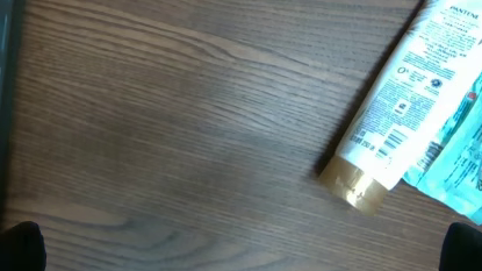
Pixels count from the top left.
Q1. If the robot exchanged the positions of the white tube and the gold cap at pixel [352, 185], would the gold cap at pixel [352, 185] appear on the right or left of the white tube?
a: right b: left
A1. a

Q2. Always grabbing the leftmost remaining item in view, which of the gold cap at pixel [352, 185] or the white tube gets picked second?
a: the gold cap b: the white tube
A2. b

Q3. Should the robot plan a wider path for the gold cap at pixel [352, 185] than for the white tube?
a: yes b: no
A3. b

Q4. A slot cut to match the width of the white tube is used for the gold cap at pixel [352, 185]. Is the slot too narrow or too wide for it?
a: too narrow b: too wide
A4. b

